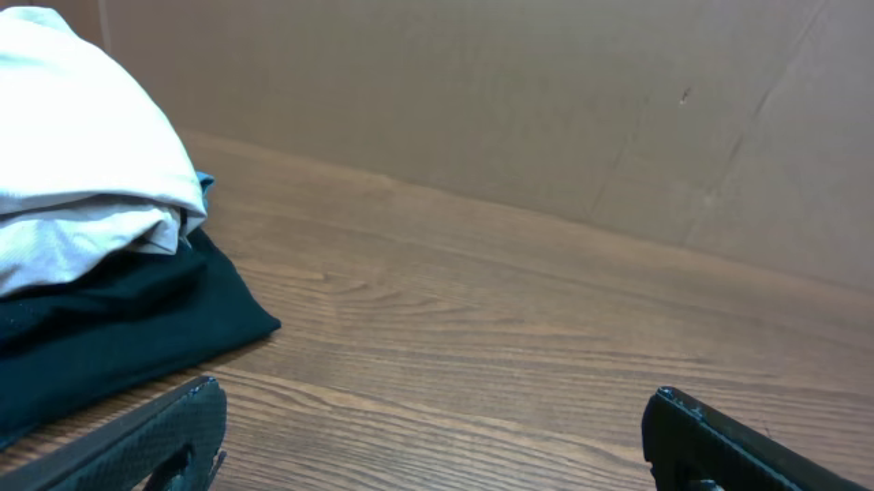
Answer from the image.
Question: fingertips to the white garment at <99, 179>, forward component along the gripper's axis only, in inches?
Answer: 5.9 inches

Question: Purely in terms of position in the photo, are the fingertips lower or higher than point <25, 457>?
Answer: higher

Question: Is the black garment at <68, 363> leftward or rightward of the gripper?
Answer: left

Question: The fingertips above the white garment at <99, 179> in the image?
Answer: no

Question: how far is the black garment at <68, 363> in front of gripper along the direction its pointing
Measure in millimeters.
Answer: 104 millimeters

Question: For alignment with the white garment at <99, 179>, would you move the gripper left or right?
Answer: left

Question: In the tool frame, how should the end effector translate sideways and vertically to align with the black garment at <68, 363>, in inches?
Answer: left 7.5 inches, down 3.2 inches

